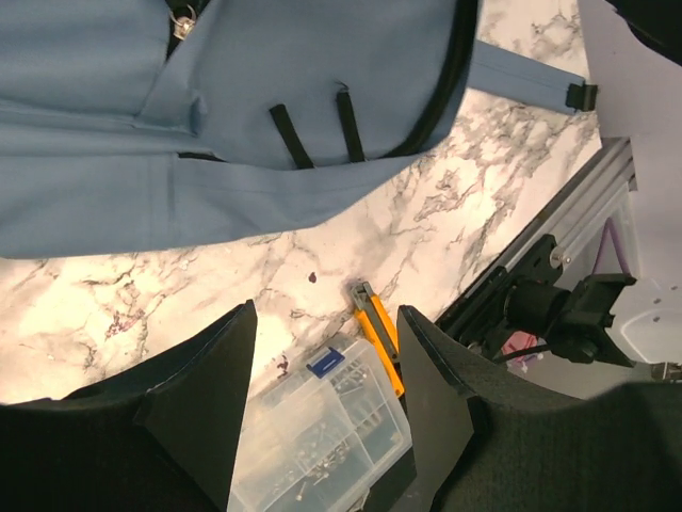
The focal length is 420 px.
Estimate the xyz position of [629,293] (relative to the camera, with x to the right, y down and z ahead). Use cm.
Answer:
(26.2, 3.0, 38.0)

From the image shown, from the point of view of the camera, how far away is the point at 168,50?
0.751ft

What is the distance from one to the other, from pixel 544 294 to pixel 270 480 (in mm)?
342

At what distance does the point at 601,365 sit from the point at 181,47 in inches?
30.06

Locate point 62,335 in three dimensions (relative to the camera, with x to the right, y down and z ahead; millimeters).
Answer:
(-179, 47, 262)

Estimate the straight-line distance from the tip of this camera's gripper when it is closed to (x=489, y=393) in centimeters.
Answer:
8.3

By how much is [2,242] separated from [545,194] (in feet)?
1.750

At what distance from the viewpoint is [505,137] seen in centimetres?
45.9

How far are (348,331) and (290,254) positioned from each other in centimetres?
9.9

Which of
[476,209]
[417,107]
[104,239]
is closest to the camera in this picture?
[104,239]

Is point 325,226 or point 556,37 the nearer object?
point 325,226

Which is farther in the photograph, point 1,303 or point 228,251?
point 228,251

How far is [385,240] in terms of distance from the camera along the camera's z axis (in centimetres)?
39.3

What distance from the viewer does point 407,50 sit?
0.985ft

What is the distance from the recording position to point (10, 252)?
210mm

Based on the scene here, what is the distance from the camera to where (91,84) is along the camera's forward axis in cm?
21.4

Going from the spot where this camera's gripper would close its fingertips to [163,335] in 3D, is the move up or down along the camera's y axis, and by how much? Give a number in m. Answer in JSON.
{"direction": "down", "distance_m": 0.034}

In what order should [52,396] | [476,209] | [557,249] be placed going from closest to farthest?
1. [52,396]
2. [476,209]
3. [557,249]

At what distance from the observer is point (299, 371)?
358 millimetres

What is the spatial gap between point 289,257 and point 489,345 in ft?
0.942

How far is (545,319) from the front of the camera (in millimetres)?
452

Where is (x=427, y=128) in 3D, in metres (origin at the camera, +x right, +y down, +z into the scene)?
(0.065, -0.103, 0.325)

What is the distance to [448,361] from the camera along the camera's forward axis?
3.62 inches

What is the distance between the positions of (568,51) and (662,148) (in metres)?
0.208

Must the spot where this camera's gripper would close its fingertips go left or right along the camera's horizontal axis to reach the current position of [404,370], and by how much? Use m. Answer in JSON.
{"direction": "right", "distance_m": 0.026}

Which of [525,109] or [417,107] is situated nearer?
[417,107]

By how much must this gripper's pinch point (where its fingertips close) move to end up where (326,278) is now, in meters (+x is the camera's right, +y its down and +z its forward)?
(-0.009, -0.003, 0.216)
